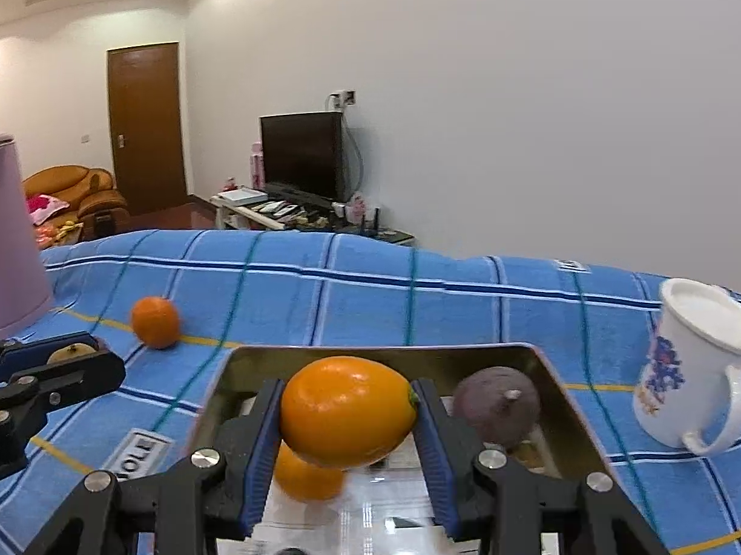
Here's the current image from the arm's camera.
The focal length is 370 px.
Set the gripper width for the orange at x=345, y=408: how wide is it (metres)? roughly 0.040 metres
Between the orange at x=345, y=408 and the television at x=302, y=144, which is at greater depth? the television
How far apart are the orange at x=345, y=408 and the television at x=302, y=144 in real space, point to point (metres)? roughly 1.975 metres
